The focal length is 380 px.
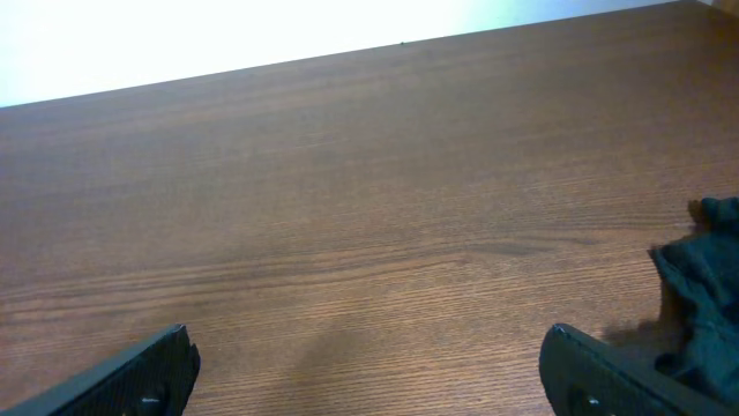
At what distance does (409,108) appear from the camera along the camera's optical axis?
43.6cm

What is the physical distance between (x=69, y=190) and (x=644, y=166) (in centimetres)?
56.7

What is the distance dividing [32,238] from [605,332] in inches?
18.85

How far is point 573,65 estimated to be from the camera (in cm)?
46.7

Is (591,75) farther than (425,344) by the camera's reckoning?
Yes

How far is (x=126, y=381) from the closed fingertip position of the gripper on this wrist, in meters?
0.051

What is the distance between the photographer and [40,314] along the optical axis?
28.5cm

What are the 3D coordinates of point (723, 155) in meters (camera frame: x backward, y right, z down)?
(-0.322, 0.310, -0.045)

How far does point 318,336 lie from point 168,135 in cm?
34.4

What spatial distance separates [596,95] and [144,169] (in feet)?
1.659

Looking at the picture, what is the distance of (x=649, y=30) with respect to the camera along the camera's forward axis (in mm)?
511

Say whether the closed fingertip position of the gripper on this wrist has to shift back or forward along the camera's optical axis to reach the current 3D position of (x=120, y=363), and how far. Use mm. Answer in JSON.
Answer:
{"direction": "back", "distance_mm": 25}

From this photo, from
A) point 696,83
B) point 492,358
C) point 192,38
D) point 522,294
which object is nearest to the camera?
point 492,358

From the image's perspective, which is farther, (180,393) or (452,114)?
(452,114)

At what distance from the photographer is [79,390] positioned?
61 mm

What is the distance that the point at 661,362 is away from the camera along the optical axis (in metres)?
0.211

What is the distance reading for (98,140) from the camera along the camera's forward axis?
470 mm

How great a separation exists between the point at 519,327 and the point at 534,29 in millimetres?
495

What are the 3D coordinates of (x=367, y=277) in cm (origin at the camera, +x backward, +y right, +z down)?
(-27.5, 0.1, 5.2)

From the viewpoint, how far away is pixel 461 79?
0.472m

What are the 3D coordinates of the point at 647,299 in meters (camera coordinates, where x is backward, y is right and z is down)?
(-0.238, 0.180, 0.060)

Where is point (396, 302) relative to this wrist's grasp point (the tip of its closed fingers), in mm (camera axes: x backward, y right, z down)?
(-164, 21, 31)

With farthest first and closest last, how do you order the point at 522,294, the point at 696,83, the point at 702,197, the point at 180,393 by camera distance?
the point at 696,83
the point at 702,197
the point at 522,294
the point at 180,393

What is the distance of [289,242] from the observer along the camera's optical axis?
309 millimetres

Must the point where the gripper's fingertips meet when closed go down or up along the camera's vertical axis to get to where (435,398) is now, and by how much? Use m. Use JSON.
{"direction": "down", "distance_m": 0.073}

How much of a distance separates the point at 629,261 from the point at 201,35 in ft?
1.900

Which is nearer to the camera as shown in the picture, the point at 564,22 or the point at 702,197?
the point at 702,197
